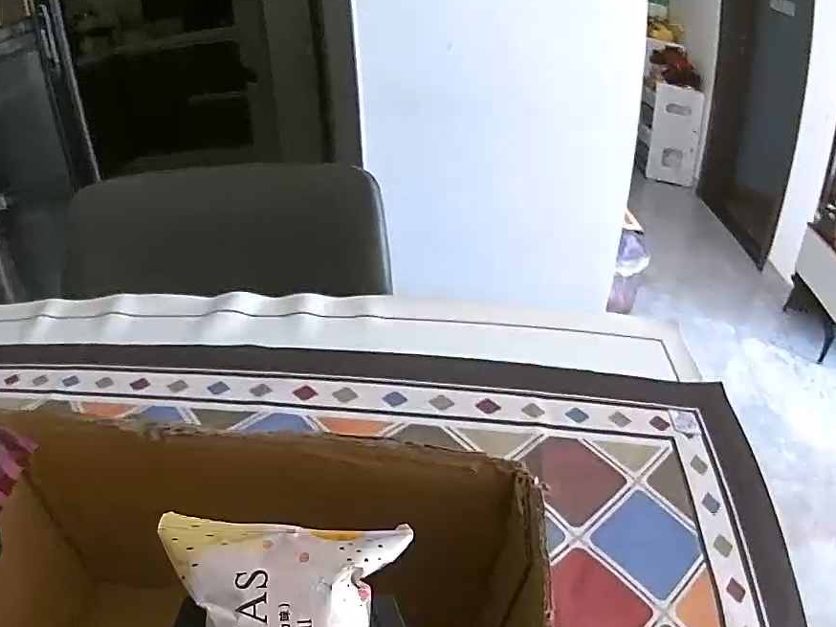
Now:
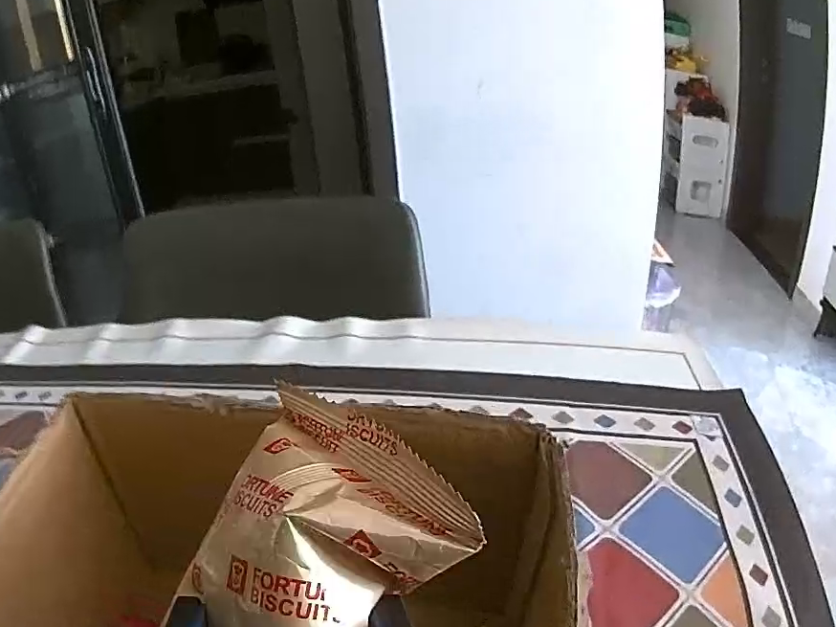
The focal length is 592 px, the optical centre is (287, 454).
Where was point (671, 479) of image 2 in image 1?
[646, 481]
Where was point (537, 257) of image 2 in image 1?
[503, 224]
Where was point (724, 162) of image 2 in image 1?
[697, 131]
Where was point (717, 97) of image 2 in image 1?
[694, 67]
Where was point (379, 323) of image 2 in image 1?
[337, 299]
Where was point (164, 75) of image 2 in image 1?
[123, 31]
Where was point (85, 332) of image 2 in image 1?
[28, 308]
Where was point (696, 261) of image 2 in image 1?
[665, 229]
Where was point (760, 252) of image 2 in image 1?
[730, 220]
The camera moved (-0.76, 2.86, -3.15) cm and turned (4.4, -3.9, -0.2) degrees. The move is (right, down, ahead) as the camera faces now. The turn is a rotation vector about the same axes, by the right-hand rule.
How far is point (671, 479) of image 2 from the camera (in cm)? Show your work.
Match in image 1: (646, 481)
Lens distortion: too large to triangulate
Depth ≈ 37.6 cm
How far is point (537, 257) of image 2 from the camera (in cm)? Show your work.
Match in image 1: (503, 224)
Lens distortion: too large to triangulate
Depth ≈ 121.9 cm
